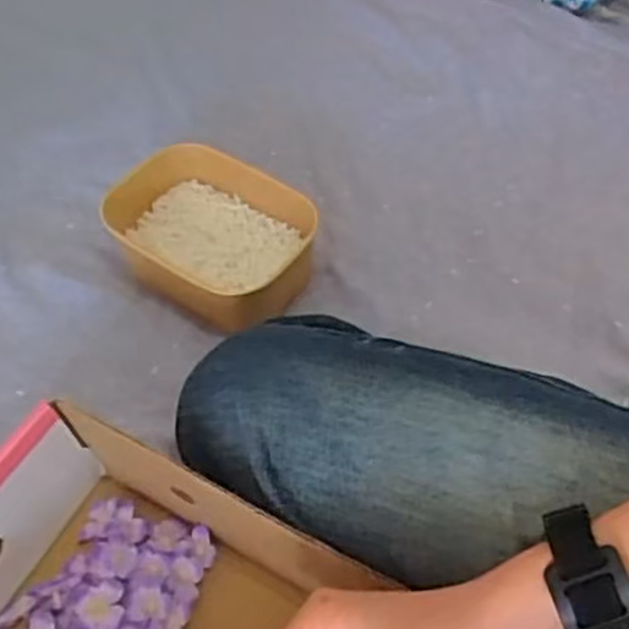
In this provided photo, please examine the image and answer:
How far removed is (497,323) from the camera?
63.0 centimetres

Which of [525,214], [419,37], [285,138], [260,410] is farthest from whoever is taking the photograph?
[419,37]

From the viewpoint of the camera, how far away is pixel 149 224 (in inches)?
27.26

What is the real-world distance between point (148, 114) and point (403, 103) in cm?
26.0

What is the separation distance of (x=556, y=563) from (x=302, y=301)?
328mm

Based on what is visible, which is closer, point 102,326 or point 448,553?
point 448,553

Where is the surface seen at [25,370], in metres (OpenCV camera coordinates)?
(-0.221, 0.039, 0.646)

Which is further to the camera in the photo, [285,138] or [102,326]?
[285,138]

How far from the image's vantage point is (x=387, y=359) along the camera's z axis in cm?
48.9

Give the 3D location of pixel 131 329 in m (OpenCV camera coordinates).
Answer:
(-0.144, 0.009, 0.654)

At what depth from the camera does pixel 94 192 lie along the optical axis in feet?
2.478

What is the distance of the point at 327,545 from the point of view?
0.449 meters

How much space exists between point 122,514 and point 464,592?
0.264 metres

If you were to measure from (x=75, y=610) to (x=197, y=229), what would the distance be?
30.1 centimetres

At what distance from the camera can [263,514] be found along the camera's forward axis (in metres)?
0.458

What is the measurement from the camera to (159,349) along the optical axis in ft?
2.128

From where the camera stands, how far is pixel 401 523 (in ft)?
1.456

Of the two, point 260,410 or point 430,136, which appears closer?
point 260,410

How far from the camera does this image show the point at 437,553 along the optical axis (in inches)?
17.16

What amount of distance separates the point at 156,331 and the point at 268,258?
10.6 cm

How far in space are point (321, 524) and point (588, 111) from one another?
529mm

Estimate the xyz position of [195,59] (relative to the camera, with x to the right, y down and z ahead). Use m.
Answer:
(-0.127, -0.273, 0.827)

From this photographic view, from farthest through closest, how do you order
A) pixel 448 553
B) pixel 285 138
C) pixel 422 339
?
1. pixel 285 138
2. pixel 422 339
3. pixel 448 553
